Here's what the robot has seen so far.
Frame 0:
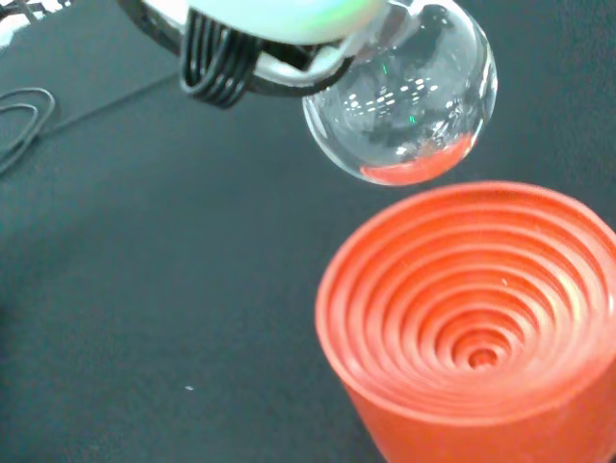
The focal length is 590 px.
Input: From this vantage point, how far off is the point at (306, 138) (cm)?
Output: 36.9
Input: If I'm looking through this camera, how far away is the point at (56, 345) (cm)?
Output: 31.3
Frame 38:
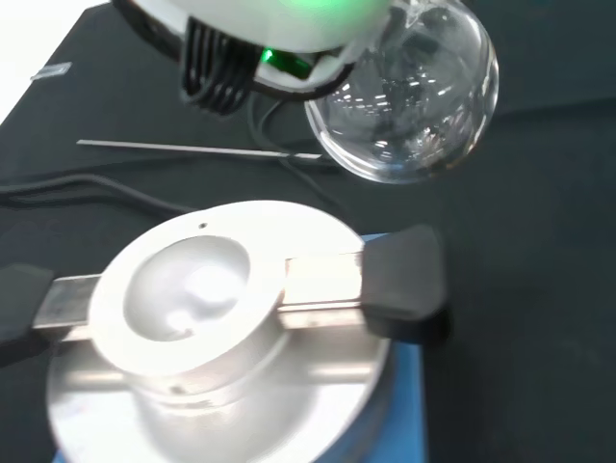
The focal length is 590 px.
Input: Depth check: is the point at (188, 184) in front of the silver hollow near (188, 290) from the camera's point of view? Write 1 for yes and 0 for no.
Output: 0
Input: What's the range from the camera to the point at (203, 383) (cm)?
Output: 20.9
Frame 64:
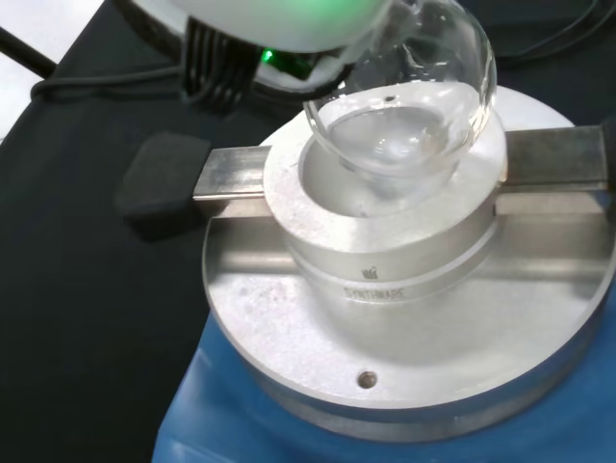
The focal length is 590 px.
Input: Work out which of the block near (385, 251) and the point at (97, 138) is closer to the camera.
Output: block near (385, 251)
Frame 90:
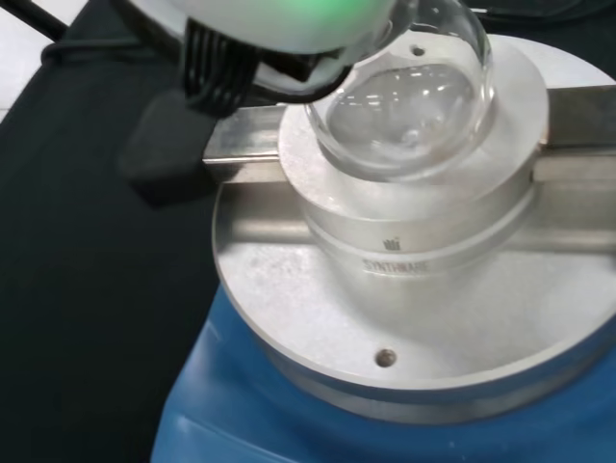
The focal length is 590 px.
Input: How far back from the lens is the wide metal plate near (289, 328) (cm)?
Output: 17.8
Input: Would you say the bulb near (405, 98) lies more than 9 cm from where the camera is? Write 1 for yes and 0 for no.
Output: 1
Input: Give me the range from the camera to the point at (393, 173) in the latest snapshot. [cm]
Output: 16.2
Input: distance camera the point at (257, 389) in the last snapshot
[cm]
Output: 21.3
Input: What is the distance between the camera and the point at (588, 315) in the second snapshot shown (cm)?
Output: 31.1
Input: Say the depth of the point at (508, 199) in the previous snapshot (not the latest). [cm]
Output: 18.0
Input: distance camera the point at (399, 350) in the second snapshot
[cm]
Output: 25.7
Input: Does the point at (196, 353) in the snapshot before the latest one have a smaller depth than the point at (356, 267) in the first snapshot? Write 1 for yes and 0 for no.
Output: 0
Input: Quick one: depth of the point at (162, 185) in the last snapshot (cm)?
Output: 20.3
